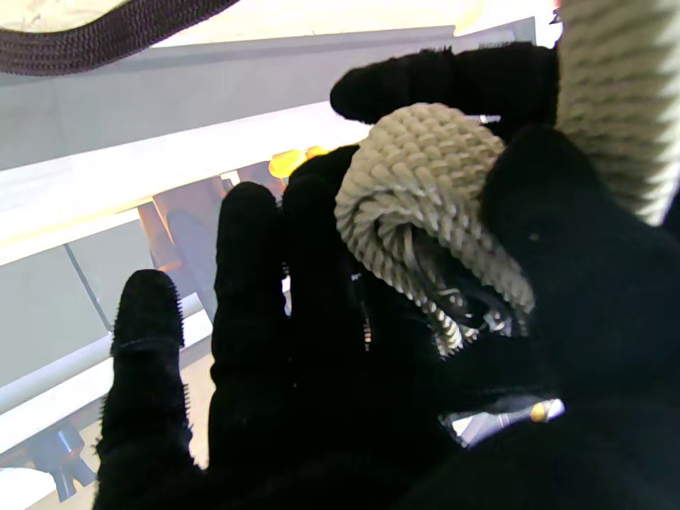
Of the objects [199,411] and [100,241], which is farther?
[199,411]

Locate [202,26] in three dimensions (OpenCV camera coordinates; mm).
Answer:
(-126, -209, 346)

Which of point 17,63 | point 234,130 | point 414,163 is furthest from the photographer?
point 234,130

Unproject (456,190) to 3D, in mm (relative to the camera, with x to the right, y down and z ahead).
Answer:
(25, -14, 85)

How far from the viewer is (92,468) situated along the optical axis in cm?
31.7

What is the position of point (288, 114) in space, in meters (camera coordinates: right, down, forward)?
(-0.064, -0.174, 0.476)

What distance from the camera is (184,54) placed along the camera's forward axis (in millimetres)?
394

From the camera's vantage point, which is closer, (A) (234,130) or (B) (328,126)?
(A) (234,130)

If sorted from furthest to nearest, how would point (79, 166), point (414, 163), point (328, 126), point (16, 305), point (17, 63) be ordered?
1. point (328, 126)
2. point (79, 166)
3. point (16, 305)
4. point (17, 63)
5. point (414, 163)

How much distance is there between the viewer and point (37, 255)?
30.5 cm

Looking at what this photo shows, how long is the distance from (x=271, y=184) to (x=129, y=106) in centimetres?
16.4

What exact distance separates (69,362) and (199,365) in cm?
11.2

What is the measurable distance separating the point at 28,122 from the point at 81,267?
0.417 ft

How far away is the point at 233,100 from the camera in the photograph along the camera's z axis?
16.90 inches

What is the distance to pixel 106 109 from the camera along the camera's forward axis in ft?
1.139

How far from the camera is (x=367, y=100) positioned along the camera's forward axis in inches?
5.39

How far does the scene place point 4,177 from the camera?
11.64 inches

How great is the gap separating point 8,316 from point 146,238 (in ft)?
0.398

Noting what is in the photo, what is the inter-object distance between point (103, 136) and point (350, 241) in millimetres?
341

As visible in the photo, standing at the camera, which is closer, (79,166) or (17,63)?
(17,63)

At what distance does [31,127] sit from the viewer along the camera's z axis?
0.310 meters

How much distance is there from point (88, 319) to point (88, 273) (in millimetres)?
40

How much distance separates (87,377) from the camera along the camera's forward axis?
32.0cm
